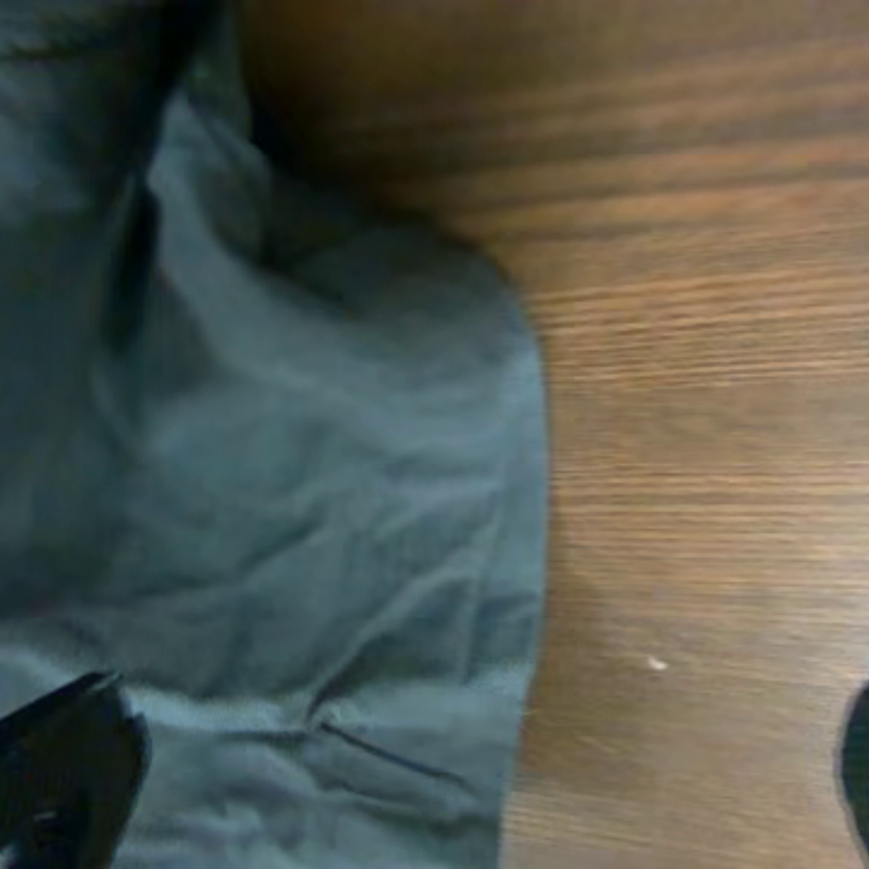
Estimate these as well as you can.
### Distance from the end of the fingers to the cloth at (136,406), please. In cm, please. Tell me briefly.
About 14.1 centimetres from the cloth at (136,406).

